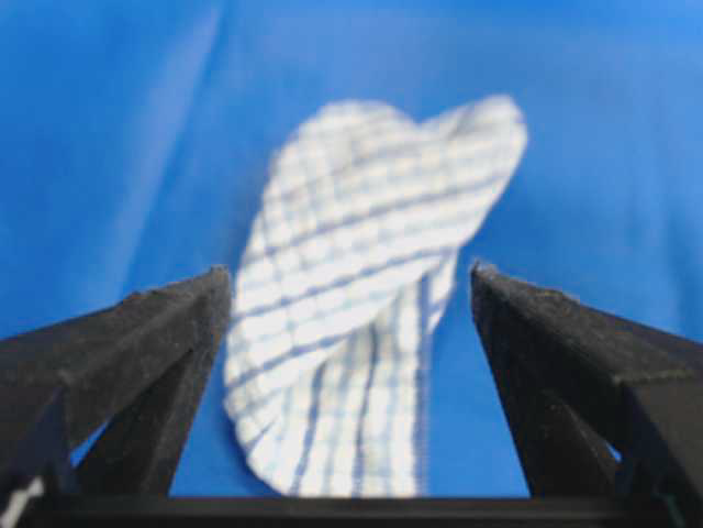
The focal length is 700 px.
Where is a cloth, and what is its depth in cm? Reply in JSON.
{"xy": [375, 198], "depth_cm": 34.5}
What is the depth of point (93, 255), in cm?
35.3
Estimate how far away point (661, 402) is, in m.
0.089
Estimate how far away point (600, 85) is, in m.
0.412
